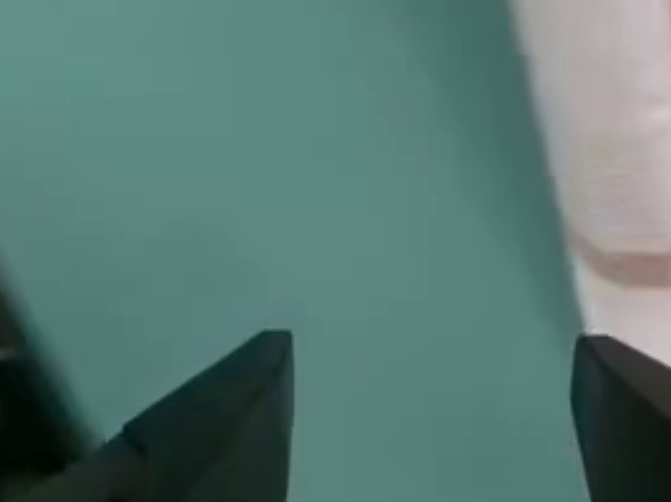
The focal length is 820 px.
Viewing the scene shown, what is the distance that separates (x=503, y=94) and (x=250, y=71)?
6.0 centimetres

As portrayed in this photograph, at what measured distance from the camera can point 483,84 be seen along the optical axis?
0.567 ft

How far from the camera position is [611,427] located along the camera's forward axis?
9.1 cm

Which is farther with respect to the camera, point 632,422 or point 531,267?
point 531,267

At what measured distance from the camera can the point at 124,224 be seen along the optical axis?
0.201 meters

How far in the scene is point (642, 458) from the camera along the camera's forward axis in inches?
3.31

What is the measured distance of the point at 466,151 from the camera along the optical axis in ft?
0.570

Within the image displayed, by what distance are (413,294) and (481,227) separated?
2.1 centimetres

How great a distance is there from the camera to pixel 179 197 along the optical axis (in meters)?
0.196

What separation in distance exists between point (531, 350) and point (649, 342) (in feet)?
0.078

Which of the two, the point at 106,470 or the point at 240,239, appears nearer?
the point at 106,470

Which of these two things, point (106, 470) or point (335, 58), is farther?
point (335, 58)

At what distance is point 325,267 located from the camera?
7.22 inches

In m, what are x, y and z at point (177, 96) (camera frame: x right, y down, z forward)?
(-0.038, -0.038, 0.197)

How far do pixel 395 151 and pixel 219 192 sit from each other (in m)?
0.044

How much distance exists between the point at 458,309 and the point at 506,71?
0.169ft

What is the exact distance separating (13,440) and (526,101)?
0.419 ft

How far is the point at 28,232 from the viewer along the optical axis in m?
0.211

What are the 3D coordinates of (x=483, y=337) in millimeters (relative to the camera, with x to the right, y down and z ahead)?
(31, 18, 172)

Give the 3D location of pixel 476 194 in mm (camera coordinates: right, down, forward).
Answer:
(30, -12, 173)

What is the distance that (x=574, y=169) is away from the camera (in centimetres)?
15.7
